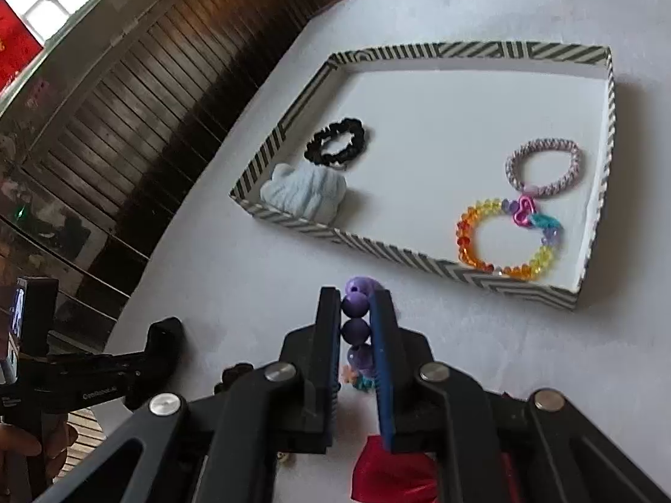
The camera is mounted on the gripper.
If the camera fired its flash, would the red velvet bow catch more of that light than the black scrunchie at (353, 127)?
Answer: Yes.
If this image were a map with north pointing down, which of the black scrunchie or the red velvet bow would lie further north?
Answer: The red velvet bow.
If a function returns true when its first argument is farther from the camera, does `check(the black scrunchie, the red velvet bow)` return true?
Answer: Yes.
